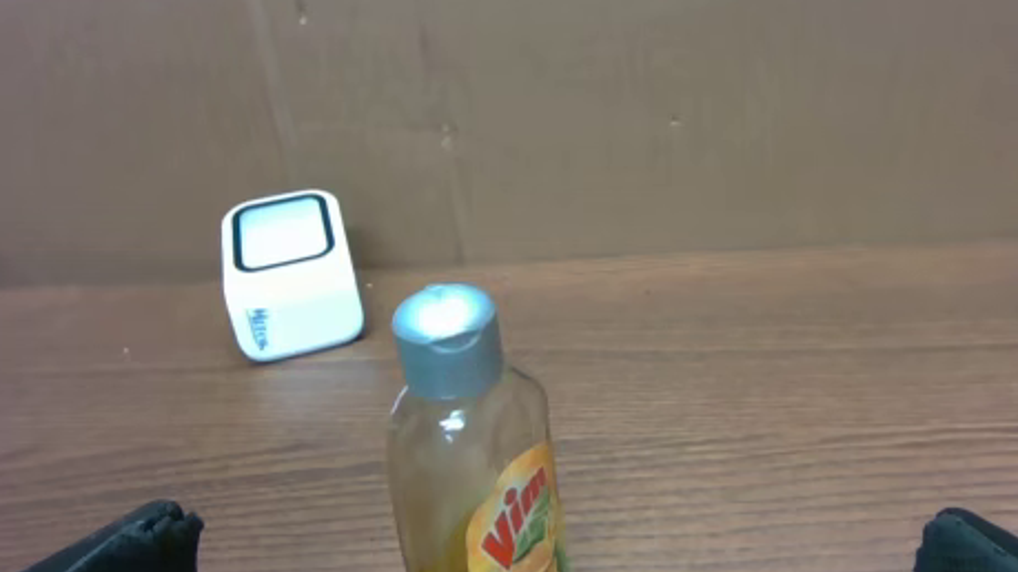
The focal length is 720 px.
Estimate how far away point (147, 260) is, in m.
0.700
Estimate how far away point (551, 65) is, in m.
0.579
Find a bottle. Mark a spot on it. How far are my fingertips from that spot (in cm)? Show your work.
Where the fingertips would meet: pixel (575, 542), depth ≈ 9.5 cm
Bottle: pixel (484, 493), depth ≈ 22.0 cm
Ahead = object depth - fingertip depth = 22.0 - 9.5 = 12.5 cm
Right of the fingertips ≈ -2.8 cm
Down from the fingertips ≈ 3.1 cm
Total distance = √(ahead² + right² + down²) = √(12.5² + (-2.8)² + 3.1²) = 13.2 cm
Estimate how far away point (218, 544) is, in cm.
36.1
